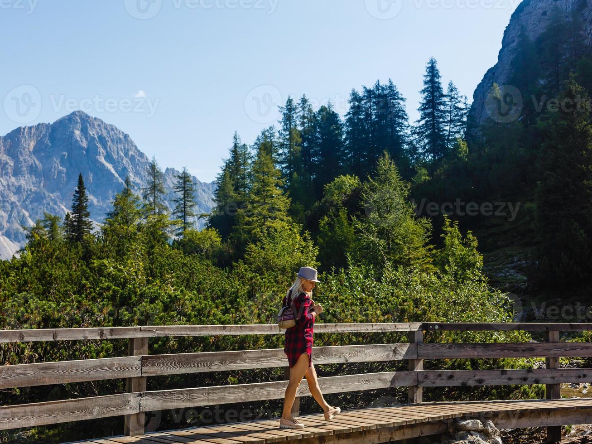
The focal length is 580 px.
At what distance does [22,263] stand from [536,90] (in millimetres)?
66240

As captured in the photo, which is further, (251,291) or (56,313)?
(251,291)

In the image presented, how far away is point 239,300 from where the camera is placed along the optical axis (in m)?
10.7

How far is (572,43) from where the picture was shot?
73.2 m

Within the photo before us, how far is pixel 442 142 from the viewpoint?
77.7 m

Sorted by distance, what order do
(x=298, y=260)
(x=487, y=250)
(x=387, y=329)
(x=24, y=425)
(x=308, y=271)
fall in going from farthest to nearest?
(x=487, y=250) > (x=298, y=260) > (x=387, y=329) > (x=308, y=271) > (x=24, y=425)

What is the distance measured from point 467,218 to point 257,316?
119 feet

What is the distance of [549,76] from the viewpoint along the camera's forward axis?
67.9 m

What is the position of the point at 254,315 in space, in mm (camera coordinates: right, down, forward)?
(-730, 1630, 10100)

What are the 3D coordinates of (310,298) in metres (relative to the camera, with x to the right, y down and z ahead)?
(0.15, 0.84, 6.31)

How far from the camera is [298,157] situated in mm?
78251

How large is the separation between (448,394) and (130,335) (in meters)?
5.67

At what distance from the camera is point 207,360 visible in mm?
6161

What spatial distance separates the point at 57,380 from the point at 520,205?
137ft

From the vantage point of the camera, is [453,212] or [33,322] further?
[453,212]

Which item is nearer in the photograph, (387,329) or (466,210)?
(387,329)

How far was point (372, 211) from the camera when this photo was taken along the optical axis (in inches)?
1242

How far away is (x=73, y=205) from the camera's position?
61.0 meters

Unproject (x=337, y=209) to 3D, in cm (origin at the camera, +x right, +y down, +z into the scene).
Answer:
(352, -109, 4879)

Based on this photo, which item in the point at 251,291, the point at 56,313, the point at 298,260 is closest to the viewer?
the point at 56,313

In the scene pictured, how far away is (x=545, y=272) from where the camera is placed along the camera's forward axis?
30.2m

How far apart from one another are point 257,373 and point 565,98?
3212cm

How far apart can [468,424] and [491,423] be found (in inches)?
14.9
